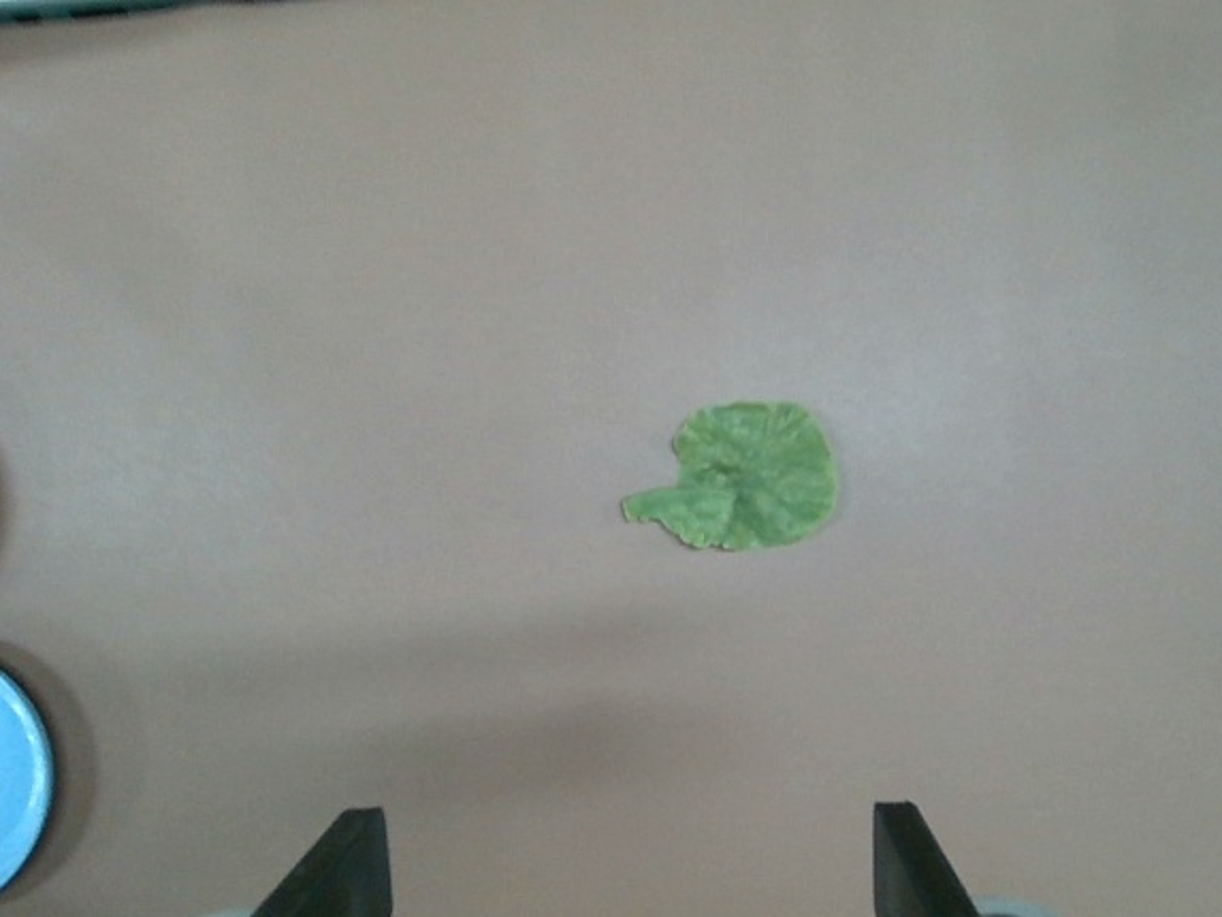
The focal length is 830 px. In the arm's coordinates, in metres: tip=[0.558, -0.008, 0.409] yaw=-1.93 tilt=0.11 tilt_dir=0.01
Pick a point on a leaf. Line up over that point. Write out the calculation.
Leaf: at (756, 485)
Spot straight below the gripper: (690, 594)
Gap right in the picture ≈ 0.045 m
Gap up in the picture ≈ 0.076 m
Picture right, in the arm's axes = (cos(yaw), sin(yaw)) = (cos(-1.93), sin(-1.93)) = (-0.352, -0.936)
Picture up, in the arm's axes = (-sin(yaw), cos(yaw)) = (0.936, -0.352)
Move = gap right × picture right + gap up × picture up = 0.045 × (-0.352, -0.936) + 0.076 × (0.936, -0.352) = (0.055, -0.069) m
New position = tip + move = (0.558, -0.008) + (0.055, -0.069) = (0.613, -0.077) m
Length of the move = √(0.055² + (-0.069)²) = 0.088 m
Lined up already (within 0.02 m)? 0.088 ≥ 0.02, so no
